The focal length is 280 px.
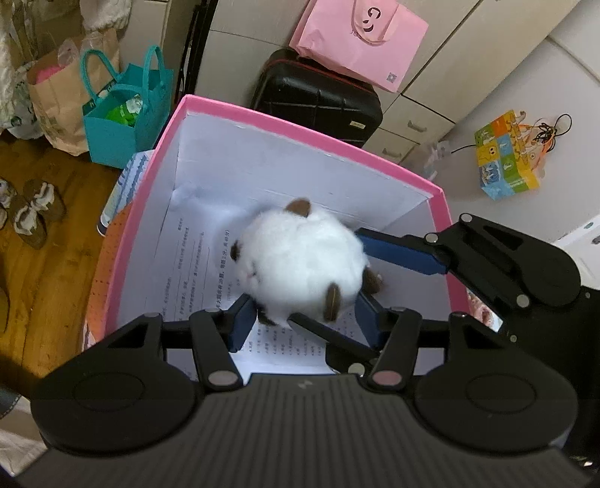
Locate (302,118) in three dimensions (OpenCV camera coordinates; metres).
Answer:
(-0.003, -0.307, 0.713)

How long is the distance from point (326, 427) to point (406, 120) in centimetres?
116.4

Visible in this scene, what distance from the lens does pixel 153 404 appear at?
4.7cm

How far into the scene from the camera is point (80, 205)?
737 mm

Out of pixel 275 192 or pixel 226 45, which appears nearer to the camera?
pixel 275 192

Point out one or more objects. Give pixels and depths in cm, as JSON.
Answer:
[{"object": "black suitcase", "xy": [319, 98], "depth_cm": 66.3}, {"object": "pink box", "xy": [259, 116], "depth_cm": 15.5}, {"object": "teal tote", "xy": [124, 109], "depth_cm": 62.5}, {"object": "pink paper bag", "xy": [360, 41], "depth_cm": 59.2}, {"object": "round white plush toy", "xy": [300, 263], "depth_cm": 12.6}, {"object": "printed paper sheets", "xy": [195, 270], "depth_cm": 20.3}]

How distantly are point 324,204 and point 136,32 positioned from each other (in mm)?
980

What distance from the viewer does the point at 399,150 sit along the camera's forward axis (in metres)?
1.185

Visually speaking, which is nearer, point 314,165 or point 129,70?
point 314,165

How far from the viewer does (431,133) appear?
1085 mm

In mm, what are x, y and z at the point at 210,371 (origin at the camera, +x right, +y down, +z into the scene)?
(-24, 36, 63)

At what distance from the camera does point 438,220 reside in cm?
20.4

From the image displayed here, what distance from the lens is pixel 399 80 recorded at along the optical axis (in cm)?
67.0

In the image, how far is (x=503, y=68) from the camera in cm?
72.1

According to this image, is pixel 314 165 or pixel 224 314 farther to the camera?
pixel 314 165

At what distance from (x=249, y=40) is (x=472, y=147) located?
3.014 ft

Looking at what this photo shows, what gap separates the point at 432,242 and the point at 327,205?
9.8 centimetres

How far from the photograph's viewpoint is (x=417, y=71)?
0.799 metres
